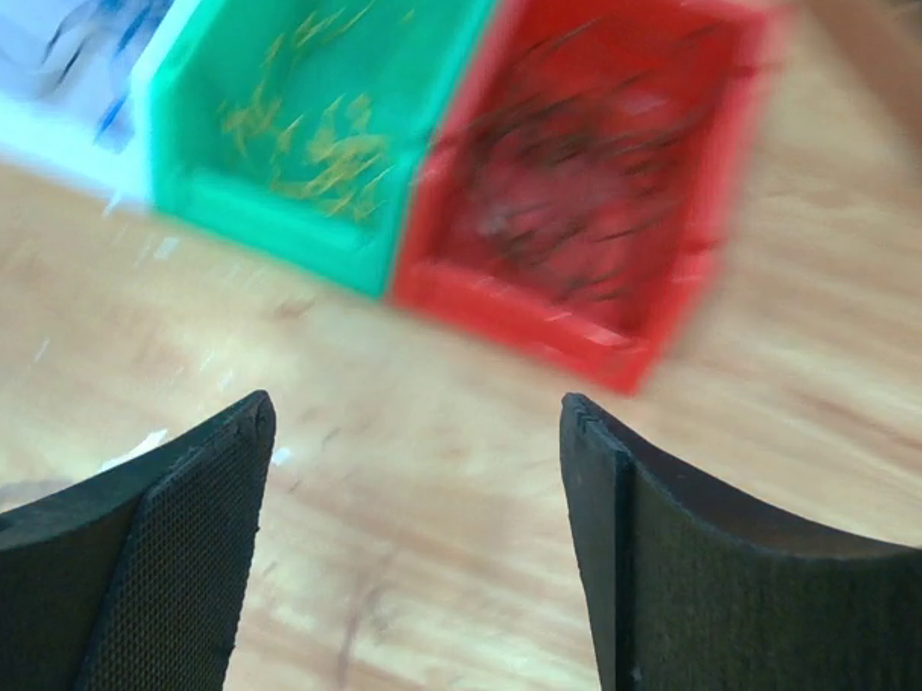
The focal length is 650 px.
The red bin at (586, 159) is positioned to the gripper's right.
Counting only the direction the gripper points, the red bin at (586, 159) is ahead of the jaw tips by 0.21 metres.
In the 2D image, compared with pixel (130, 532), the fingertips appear higher.
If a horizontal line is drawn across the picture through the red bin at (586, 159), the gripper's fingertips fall below it.
